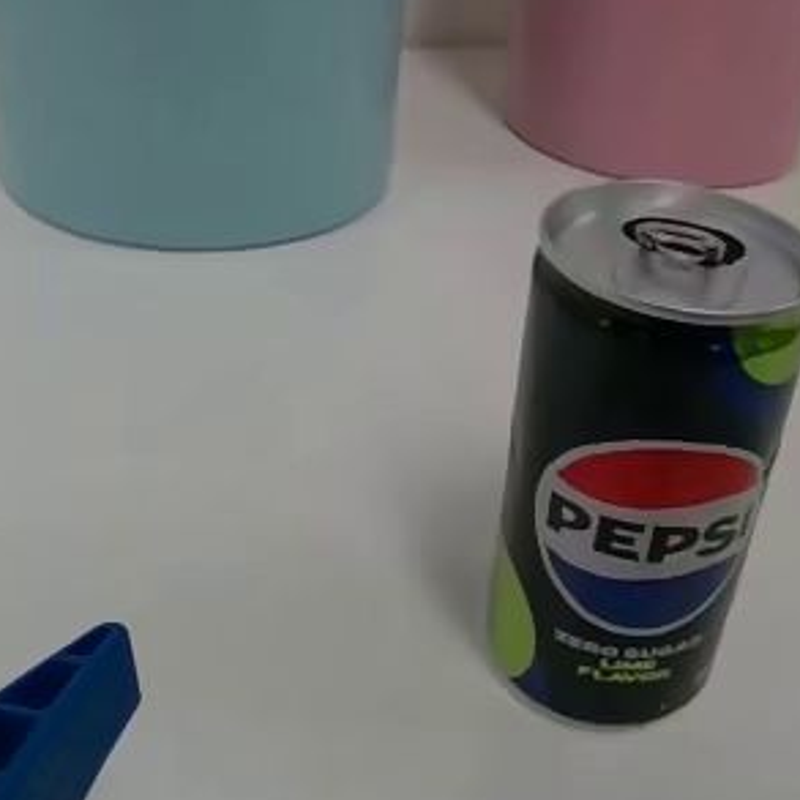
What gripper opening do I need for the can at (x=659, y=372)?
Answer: 5 cm
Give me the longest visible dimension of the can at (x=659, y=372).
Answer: 11 cm
